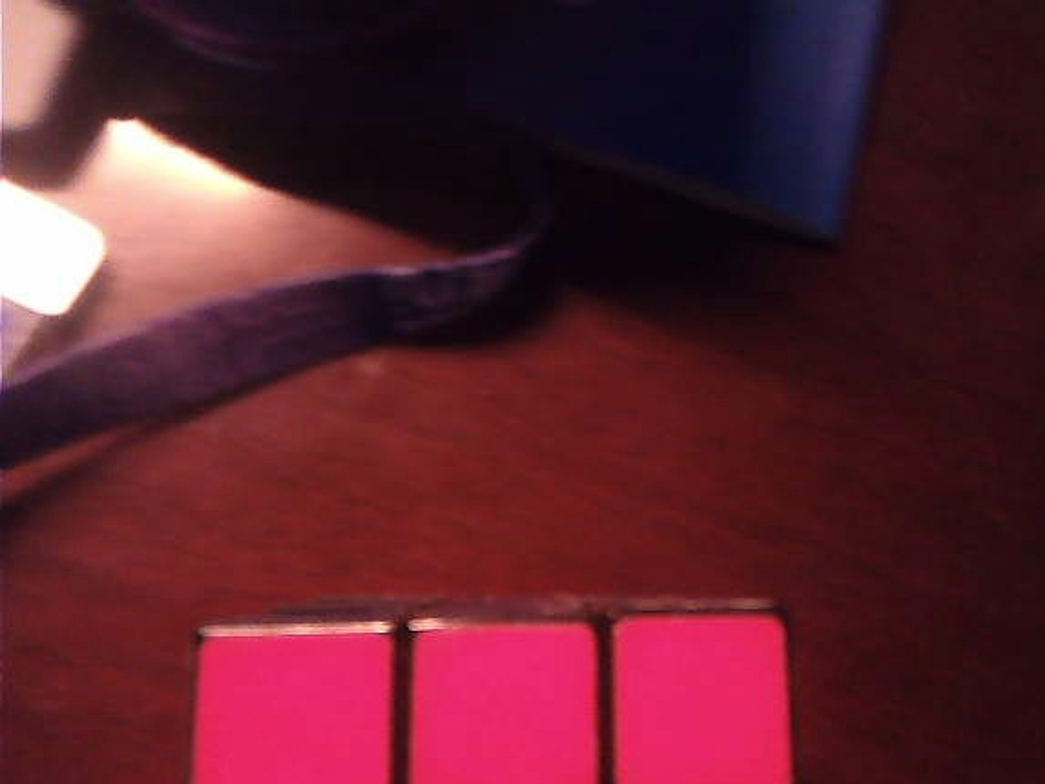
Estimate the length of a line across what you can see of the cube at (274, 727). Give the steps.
Actual span ≈ 1.7 cm
Edge pixels: (194, 727), (389, 727)
Apparent span = 389 − 194 = 195 px
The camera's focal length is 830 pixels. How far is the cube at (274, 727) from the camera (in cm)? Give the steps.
Distance = focal length × actual span ÷ apparent span = 830 × 1.7 ÷ 195 = 7.2 cm
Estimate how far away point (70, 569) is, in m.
0.124
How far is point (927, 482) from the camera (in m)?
0.165
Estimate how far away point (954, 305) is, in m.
0.175
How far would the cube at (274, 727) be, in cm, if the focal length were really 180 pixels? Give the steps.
Distance = focal length × actual span ÷ apparent span = 180 × 1.7 ÷ 195 = 1.6 cm
